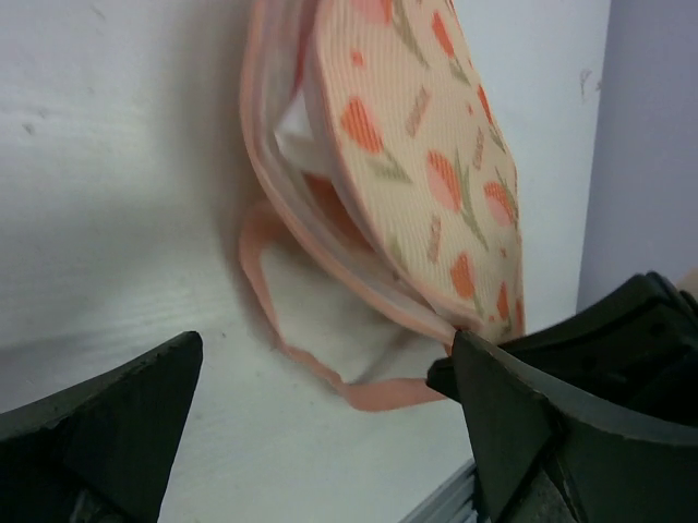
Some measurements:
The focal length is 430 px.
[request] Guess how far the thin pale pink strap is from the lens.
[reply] 216 mm.
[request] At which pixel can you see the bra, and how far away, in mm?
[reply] Not in view.
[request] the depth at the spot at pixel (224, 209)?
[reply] 199 mm.
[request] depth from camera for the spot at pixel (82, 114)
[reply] 152 mm.
